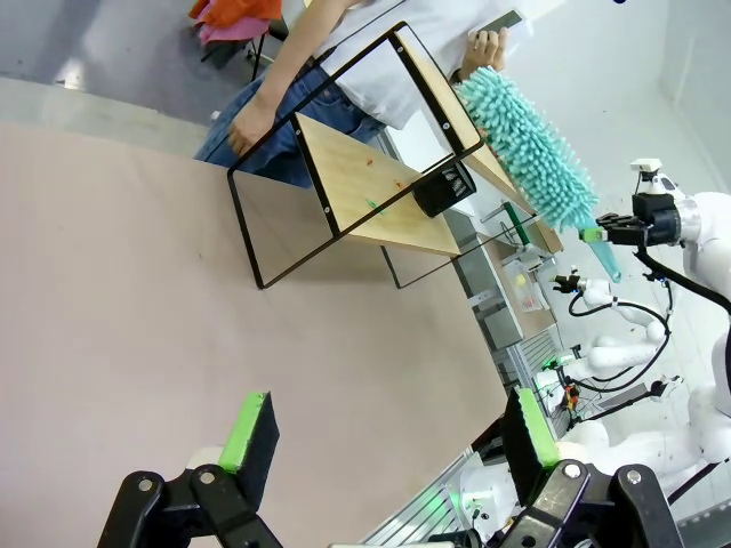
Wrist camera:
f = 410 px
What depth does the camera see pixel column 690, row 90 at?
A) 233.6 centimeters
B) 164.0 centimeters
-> A)
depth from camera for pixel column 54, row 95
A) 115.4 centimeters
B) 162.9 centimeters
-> A)
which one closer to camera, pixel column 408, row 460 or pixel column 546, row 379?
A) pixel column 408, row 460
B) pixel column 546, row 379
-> A)
